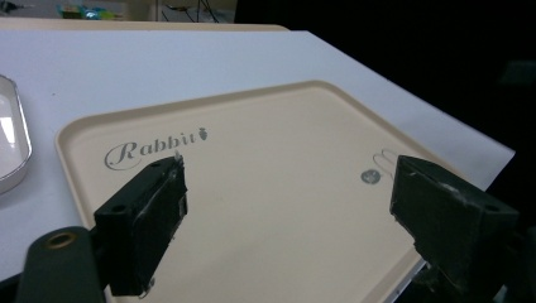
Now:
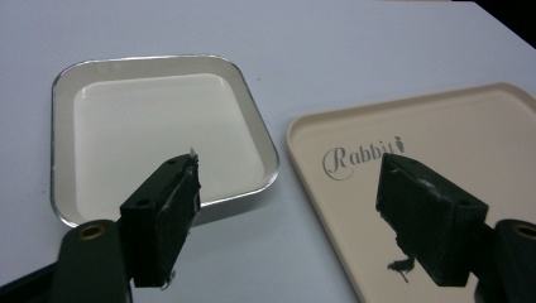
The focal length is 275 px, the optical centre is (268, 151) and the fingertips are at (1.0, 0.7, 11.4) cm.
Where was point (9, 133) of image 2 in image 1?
out of view
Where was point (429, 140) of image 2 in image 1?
[237, 128]
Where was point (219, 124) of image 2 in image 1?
out of view
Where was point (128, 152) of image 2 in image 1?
out of view
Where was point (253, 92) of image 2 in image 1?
[37, 105]
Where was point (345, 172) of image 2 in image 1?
[131, 162]
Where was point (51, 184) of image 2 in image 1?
out of view
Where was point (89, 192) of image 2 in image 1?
out of view
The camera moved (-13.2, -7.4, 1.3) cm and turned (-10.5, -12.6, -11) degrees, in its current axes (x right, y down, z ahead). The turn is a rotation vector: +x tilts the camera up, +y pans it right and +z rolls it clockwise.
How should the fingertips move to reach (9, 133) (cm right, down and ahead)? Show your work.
In image 1: out of view, so can't triangulate
Depth by eye ~ 19.7 cm
Right of the camera = (x - centre x) * depth / focal length = (9 - 268) * 19.7 / 275 = -18.6 cm
Down from the camera = (y - centre y) * depth / focal length = (133 - 151) * 19.7 / 275 = -1.3 cm
From the fingertips = (right, down, depth) - fingertips = (-18.6, -1.3, 19.7) - (1.0, 0.7, 11.4) = (-19.6, -2.0, 8.3) cm
Between the fingers? no
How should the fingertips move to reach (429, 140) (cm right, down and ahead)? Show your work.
In image 1: (237, 128)
Lens distortion: small
Without the rotation = (237, 128) rotated by (10.5, 12.6, 11) degrees = (308, 76)
Shift in x = 308 - 429 = -121 px
Pixels from centre = 308 - 268 = 40 px
Depth = (focal length * move right - pixels from centre * move ahead) / shift = (275 * (-13.2) - 40 * 1.3) / (-121) = (-3630 - 52) / (-121) = -3682 / (-121) = 30.4 cm
Right of the camera = (x - centre x) * depth / focal length = (429 - 268) * 30.4 / 275 = 17.8 cm
Down from the camera = (y - centre y) * depth / focal length = (140 - 151) * 30.4 / 275 = -1.2 cm
From the fingertips = (right, down, depth) - fingertips = (17.8, -1.2, 30.4) - (1.0, 0.7, 11.4) = (16.8, -1.9, 19.0) cm
Between the fingers? no
